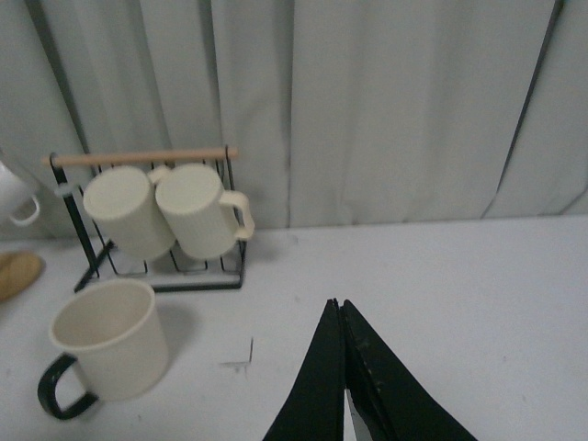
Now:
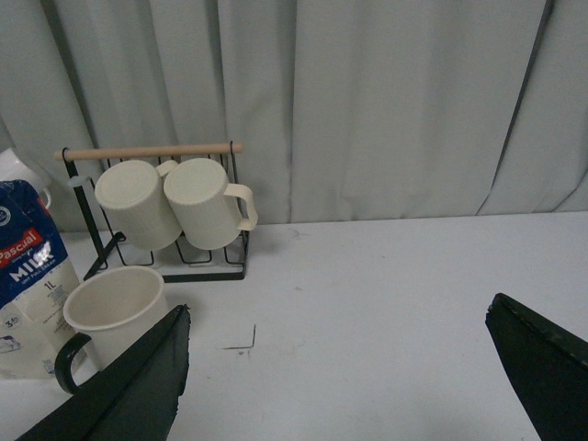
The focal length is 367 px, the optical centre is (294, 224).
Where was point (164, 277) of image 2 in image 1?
[157, 289]
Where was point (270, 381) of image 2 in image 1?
[268, 400]
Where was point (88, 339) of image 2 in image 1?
[74, 360]
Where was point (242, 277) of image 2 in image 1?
[238, 287]
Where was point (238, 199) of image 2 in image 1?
[234, 209]
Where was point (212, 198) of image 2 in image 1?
[207, 208]
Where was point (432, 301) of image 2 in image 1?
[436, 312]
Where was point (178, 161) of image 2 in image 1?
[172, 166]
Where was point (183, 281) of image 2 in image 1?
[177, 291]
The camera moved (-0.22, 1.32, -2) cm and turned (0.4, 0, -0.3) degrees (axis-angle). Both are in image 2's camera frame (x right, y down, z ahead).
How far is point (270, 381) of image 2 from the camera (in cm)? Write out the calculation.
Match in image 1: (268, 400)
Lens distortion: small
Without the rotation = (268, 400) rotated by (-0.4, 0, 0.3) degrees = (267, 403)
Disparity in y = 403 - 381 = 22 px
Pixels from centre = 403 - 224 = 179 px
Depth = (focal length × move down - pixels from centre × move ahead) / disparity = (367 × 1.32 - 179 × (-2)) / 22 = (484.44 - (-358)) / 22 = 842.44 / 22 = 38.3 cm
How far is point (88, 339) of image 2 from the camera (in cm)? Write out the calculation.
Match in image 1: (74, 360)
Lens distortion: small
Without the rotation = (74, 360) rotated by (-0.4, 0, 0.3) degrees = (73, 362)
Disparity in y = 362 - 339 = 23 px
Pixels from centre = 362 - 224 = 138 px
Depth = (focal length × move down - pixels from centre × move ahead) / disparity = (367 × 1.32 - 138 × (-2)) / 23 = (484.44 - (-276)) / 23 = 760.44 / 23 = 33.1 cm
